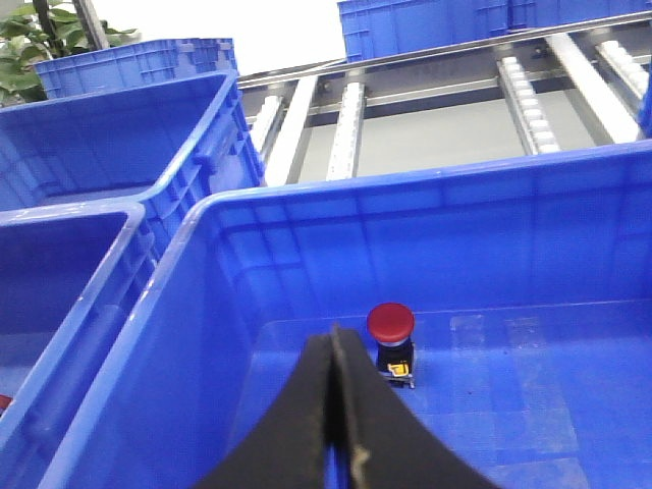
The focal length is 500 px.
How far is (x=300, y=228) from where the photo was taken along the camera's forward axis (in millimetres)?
446

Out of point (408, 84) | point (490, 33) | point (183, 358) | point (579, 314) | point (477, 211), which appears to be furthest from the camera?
point (490, 33)

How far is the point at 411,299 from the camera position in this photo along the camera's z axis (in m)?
0.48

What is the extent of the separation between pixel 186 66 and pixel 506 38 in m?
1.01

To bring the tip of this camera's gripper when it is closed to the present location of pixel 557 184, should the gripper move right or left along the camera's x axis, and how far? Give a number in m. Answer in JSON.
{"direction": "right", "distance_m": 0.178}

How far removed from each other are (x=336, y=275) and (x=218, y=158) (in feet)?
0.73

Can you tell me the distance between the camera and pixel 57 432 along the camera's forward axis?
0.32 m

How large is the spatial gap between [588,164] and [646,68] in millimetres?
721

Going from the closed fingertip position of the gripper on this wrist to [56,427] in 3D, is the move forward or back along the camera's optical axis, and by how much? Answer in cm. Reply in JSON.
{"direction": "forward", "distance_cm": 20.0}

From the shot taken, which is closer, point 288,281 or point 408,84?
point 288,281

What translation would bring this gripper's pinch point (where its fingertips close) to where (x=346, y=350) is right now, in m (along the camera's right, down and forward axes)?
(0.002, -0.008, -0.015)

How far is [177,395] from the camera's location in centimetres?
36.2

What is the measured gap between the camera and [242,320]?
49.2 cm

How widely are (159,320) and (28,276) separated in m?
0.27

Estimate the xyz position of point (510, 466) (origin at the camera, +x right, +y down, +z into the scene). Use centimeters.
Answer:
(14.0, 17.3, 37.7)

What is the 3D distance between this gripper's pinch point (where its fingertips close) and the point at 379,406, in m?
0.04

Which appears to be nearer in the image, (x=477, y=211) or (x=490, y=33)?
(x=477, y=211)

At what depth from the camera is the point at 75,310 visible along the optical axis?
1.188 ft

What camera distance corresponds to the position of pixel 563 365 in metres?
0.42

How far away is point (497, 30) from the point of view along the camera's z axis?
51.08 inches

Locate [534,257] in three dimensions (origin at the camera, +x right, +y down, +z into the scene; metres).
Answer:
(0.183, 0.021, 0.436)

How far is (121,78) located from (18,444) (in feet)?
4.63

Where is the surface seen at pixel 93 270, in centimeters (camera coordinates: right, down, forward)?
(-23.4, 3.8, 51.5)

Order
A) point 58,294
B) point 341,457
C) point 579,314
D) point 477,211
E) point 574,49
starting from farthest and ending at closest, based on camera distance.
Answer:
1. point 574,49
2. point 58,294
3. point 579,314
4. point 477,211
5. point 341,457

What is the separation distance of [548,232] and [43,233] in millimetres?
463

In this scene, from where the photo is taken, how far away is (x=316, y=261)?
46.8 cm
